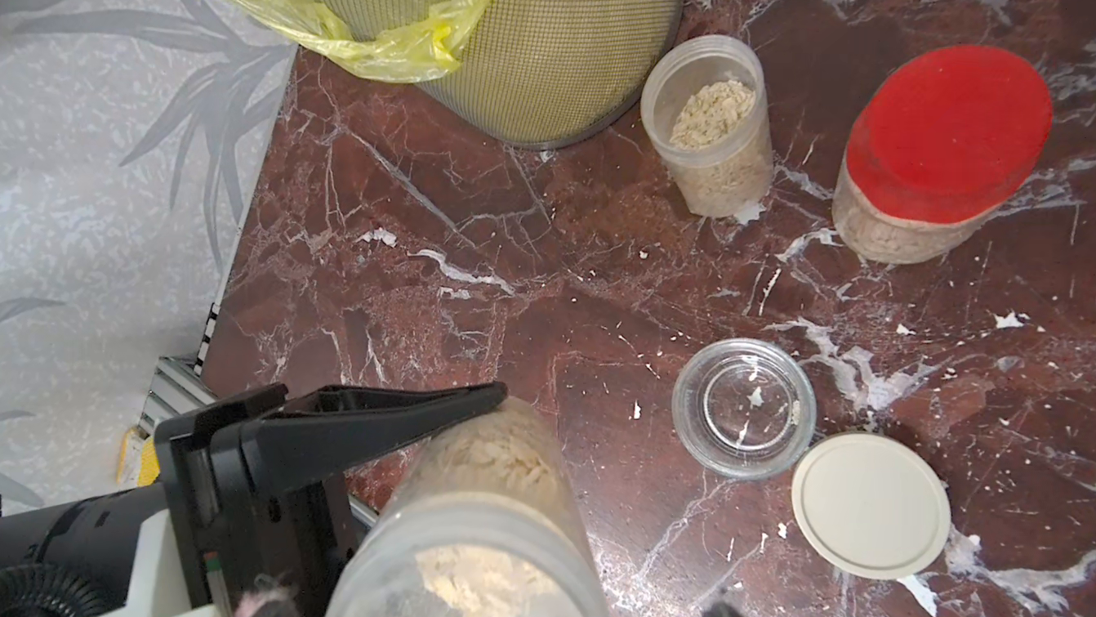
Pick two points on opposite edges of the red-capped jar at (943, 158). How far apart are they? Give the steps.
Real size ~ 7.1 cm
Edges: (876, 92), (994, 209)
Size in pixels = sqrt((994 - 876)**2 + (209 - 92)**2) = 166 px
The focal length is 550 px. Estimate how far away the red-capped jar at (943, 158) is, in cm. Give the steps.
Distance from the camera = focal length * real size / size in pixels = 550 * 7.1 / 166 = 23.5 cm
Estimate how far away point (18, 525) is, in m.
0.191
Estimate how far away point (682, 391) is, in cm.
35.0
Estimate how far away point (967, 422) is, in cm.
32.8
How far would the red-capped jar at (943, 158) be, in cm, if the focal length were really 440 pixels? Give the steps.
Distance from the camera = focal length * real size / size in pixels = 440 * 7.1 / 166 = 18.8 cm
